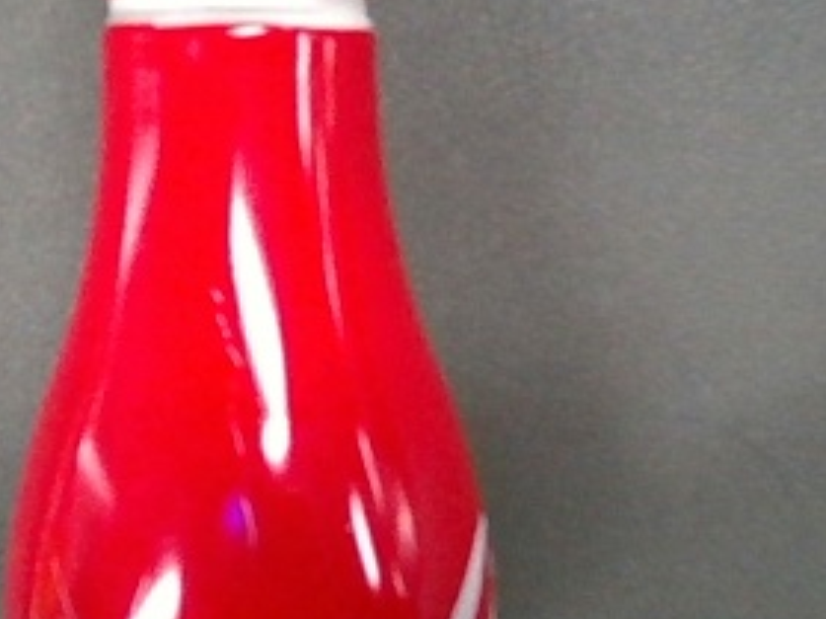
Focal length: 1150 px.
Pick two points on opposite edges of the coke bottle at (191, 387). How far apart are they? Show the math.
Real size ≈ 3.9 cm
Endpoints: (51, 387), (445, 387)
Size in the image = 445 - 51 = 394 px
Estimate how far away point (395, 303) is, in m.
0.11
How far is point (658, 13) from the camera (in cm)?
14.2
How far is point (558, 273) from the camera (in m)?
0.15
